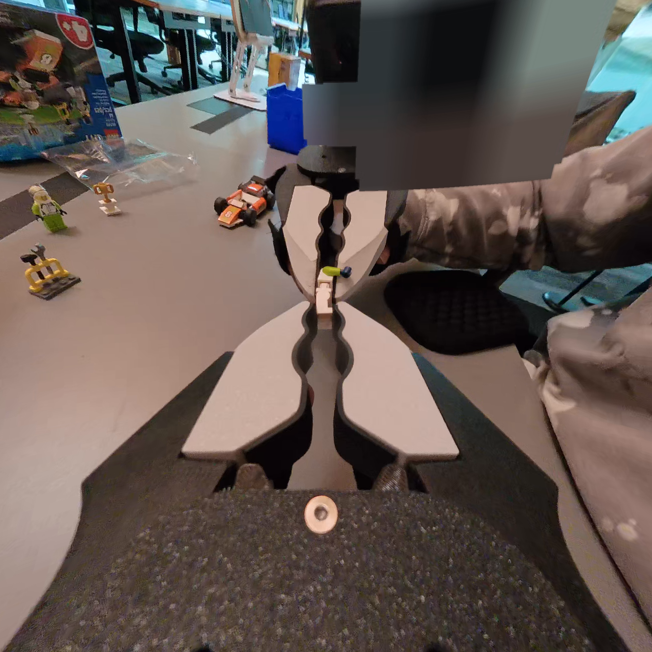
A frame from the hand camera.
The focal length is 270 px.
pixel (365, 411) depth (from camera) ... 3 inches
pixel (469, 205) depth (from camera) ... 12 inches
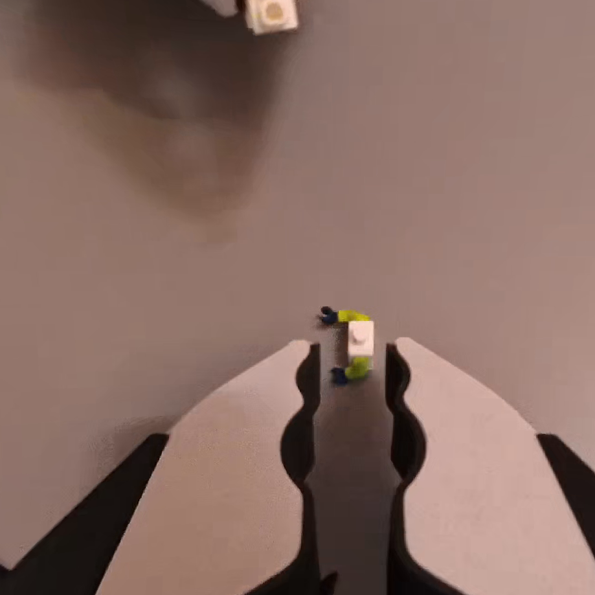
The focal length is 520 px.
pixel (483, 432) depth (from camera) ... 4 inches
pixel (480, 188) depth (from camera) ... 7 inches
